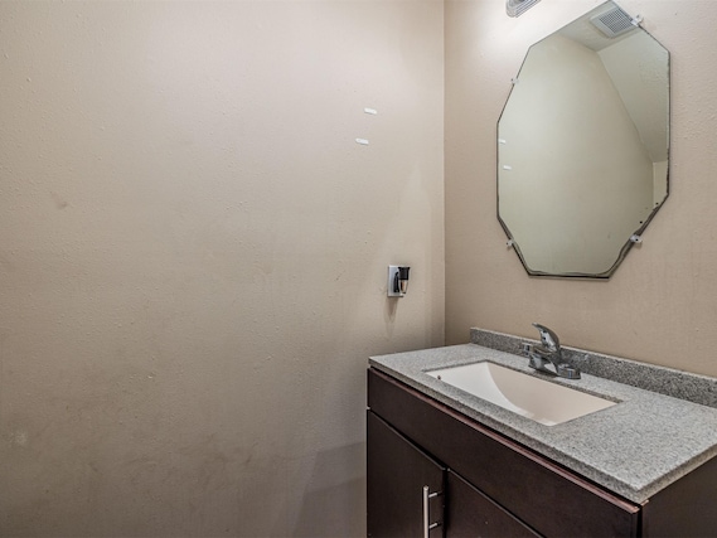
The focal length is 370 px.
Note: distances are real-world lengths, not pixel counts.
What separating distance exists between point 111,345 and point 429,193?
53.8 inches

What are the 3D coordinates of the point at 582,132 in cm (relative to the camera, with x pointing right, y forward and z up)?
(73, 121, 44)

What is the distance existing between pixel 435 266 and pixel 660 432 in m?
1.05

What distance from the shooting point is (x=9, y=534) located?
106 cm

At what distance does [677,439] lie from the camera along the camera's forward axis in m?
0.73

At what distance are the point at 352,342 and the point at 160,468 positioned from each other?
79cm

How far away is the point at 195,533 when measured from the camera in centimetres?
127

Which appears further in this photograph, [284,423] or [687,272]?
[284,423]

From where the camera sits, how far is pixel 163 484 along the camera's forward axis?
1.23 metres

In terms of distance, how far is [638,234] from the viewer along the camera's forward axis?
3.44 feet

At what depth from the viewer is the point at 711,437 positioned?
2.42ft

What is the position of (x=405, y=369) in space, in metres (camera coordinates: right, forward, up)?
(0.15, 1.20, -0.33)

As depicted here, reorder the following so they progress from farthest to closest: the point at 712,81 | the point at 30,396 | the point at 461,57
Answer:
the point at 461,57 > the point at 30,396 > the point at 712,81

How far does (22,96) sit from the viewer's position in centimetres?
106

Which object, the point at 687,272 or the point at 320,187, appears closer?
the point at 687,272

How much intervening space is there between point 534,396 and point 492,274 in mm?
508

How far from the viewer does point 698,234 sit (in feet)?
3.05

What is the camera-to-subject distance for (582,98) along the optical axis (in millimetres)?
1205

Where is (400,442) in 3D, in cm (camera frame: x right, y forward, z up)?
(13, 114, -54)

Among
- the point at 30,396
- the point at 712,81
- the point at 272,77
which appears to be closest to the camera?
the point at 712,81

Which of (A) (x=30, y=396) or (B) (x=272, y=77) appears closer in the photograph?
(A) (x=30, y=396)

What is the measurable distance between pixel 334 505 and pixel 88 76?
1.77 meters

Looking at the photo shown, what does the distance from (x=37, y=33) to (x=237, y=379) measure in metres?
1.24
